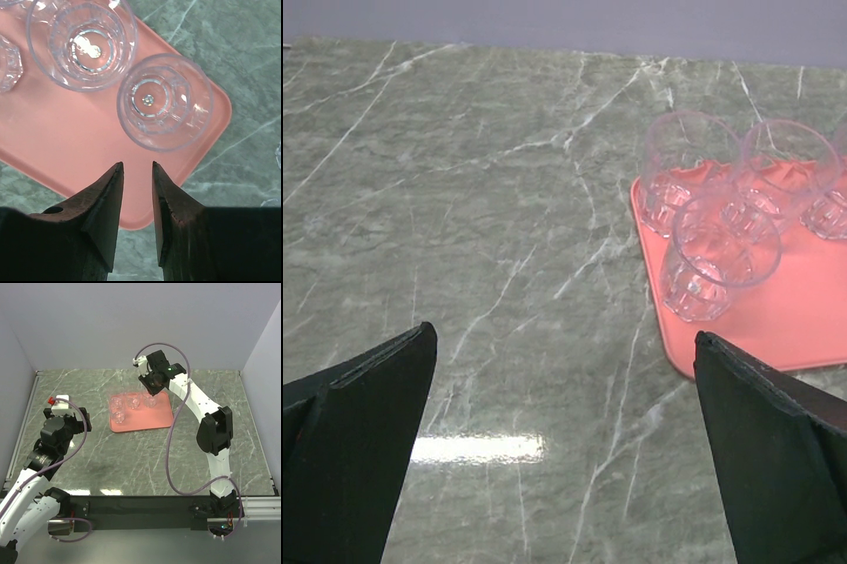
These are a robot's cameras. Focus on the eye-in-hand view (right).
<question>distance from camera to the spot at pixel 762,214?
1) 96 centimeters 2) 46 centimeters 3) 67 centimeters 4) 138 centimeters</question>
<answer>2)</answer>
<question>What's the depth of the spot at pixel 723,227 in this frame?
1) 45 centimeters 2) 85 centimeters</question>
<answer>1)</answer>
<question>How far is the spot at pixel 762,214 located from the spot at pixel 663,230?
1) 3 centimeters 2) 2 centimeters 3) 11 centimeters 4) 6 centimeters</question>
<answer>3)</answer>
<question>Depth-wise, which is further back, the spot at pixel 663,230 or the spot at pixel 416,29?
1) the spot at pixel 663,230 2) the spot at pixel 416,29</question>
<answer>2)</answer>
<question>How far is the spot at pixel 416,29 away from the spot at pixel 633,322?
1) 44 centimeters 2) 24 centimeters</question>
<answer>1)</answer>
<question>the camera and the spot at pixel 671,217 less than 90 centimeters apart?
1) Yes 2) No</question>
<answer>1)</answer>
